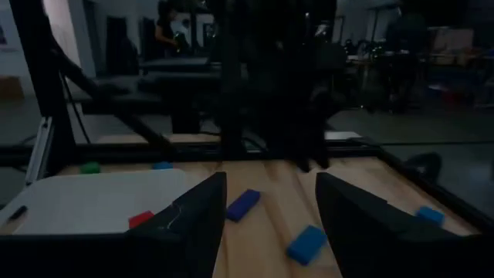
The arm's lateral step to align the jaws with the blue block is 0.065 meters right.
Laterally, the purple bar lies away from the gripper tips by 0.021 meters left.
The z-distance from the camera to the purple bar is 0.407 meters.
